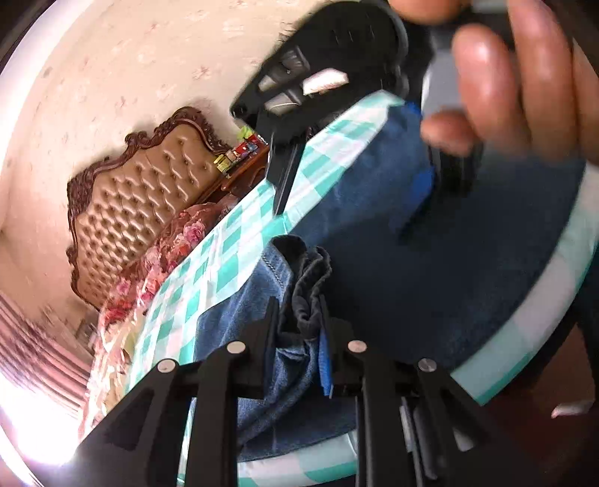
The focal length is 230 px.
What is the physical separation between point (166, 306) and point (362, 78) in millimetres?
613

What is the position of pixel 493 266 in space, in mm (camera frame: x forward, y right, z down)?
(111, 127, 13)

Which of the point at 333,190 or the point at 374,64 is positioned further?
the point at 333,190

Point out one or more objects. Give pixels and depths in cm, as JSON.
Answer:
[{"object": "floral bedcover", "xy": [164, 255], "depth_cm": 97.6}, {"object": "tufted headboard", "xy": [149, 202], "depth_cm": 137.1}]

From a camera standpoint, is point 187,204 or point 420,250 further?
point 187,204

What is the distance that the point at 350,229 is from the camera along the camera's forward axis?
0.220m

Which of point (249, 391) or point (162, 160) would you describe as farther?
point (162, 160)

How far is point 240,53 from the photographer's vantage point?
108.9cm

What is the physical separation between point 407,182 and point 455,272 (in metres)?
0.109

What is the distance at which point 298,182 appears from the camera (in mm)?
417

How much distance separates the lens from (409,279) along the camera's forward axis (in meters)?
0.149

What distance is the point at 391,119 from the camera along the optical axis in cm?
28.2

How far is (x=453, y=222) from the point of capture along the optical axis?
14.9 centimetres

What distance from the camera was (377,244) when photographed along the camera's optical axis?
0.186 m

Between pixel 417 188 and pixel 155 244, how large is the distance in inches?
60.76

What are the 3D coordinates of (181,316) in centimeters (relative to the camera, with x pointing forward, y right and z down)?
(41.7, -24.2, 14.2)

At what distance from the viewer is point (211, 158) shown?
1345 millimetres

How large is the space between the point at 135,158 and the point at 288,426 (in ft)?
5.535
